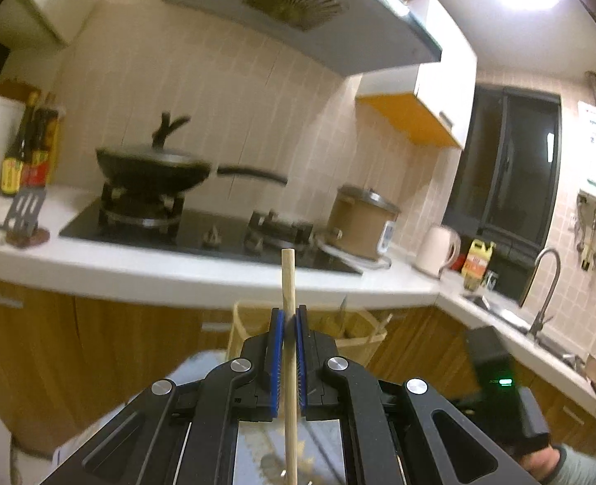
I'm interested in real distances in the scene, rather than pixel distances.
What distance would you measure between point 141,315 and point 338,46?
105.5 centimetres

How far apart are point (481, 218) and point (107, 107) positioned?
1.888 metres

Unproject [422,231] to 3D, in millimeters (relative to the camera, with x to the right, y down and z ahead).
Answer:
(718, -67, 1346)

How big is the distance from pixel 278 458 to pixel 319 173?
1.064 metres

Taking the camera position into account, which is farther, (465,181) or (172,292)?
(465,181)

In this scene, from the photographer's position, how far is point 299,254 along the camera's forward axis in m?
0.681

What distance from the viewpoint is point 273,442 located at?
23.9cm

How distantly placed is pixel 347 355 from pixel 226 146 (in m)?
0.837

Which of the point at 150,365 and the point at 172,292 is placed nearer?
the point at 172,292

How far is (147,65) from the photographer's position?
0.602 m

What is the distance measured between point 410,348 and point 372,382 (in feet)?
3.290

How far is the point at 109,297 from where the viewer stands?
29.3 centimetres

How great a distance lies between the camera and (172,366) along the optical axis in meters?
0.402

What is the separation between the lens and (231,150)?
0.886m

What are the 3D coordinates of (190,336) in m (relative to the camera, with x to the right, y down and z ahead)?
(-0.191, 0.165, 0.400)

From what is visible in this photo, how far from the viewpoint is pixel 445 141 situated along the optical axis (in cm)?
110.4

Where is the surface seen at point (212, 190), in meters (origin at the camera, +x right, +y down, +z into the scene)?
(-0.319, -0.195, 0.902)

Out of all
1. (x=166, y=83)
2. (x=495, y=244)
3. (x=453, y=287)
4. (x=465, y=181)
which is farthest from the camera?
(x=465, y=181)

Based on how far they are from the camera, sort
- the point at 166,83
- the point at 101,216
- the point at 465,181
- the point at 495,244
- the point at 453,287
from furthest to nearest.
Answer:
the point at 465,181 > the point at 495,244 > the point at 453,287 > the point at 166,83 > the point at 101,216

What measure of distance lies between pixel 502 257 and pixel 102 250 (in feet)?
5.504

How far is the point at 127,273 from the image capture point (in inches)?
11.80

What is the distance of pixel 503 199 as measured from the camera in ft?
3.747

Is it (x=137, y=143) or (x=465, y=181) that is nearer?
(x=137, y=143)
